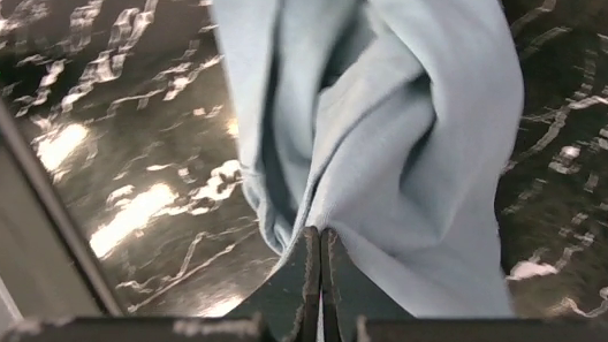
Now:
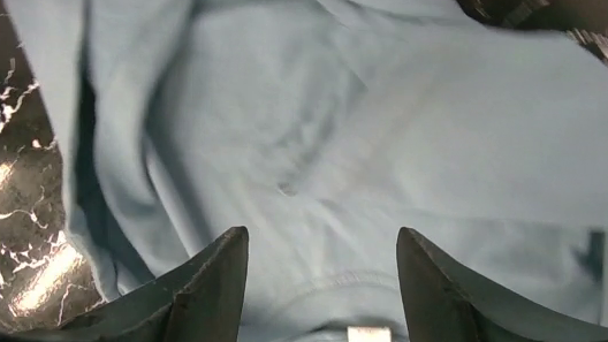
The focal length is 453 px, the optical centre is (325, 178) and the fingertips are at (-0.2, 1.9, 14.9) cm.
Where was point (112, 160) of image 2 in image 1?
[289, 115]
